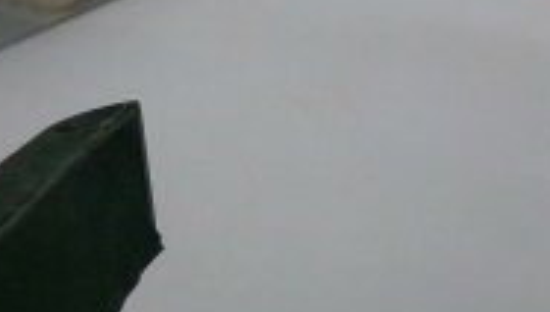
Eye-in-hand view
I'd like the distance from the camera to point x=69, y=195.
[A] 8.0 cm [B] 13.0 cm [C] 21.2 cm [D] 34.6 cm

A

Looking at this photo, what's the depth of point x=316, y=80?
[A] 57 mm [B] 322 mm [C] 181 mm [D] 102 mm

B

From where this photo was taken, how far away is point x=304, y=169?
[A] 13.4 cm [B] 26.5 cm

B

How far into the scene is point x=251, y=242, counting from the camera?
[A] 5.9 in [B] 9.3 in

B

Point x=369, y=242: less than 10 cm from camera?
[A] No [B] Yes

A

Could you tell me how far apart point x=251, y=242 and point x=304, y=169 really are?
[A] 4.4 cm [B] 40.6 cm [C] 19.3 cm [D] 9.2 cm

A

